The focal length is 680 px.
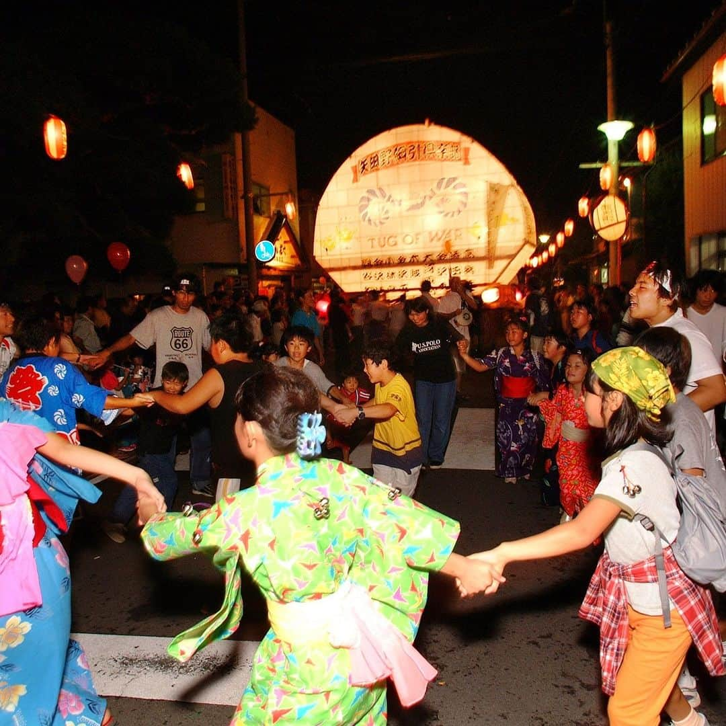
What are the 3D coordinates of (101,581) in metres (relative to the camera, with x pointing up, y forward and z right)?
(-1.61, 5.01, -1.93)

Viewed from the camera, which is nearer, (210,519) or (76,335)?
(210,519)

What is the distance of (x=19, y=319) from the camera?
5.93 metres

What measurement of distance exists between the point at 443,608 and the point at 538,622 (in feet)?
2.00

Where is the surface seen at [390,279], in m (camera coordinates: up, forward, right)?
(1.91, 15.62, 0.62)

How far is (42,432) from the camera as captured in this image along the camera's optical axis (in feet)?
8.91

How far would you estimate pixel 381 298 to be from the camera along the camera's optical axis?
15.8 m

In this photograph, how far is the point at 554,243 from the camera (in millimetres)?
32656

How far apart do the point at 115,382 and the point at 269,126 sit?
2197 centimetres

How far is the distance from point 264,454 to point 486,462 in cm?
596

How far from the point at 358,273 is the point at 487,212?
10.5ft

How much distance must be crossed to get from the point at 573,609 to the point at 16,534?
3.31 m

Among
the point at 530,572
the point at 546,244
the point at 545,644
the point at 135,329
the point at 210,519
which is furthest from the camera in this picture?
the point at 546,244

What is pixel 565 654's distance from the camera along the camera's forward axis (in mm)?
3797

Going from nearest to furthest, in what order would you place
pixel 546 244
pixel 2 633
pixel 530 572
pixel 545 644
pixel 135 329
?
pixel 2 633 < pixel 545 644 < pixel 530 572 < pixel 135 329 < pixel 546 244

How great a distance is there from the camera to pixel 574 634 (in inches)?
158

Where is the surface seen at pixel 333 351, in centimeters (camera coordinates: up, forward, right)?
(37, 2142, -92)

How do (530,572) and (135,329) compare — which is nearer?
(530,572)

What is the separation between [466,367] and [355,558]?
12.5 metres

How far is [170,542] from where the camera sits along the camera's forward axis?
2.17m

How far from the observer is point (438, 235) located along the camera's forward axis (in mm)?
15188

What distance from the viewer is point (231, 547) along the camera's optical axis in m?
2.10

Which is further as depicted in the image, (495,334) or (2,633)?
(495,334)
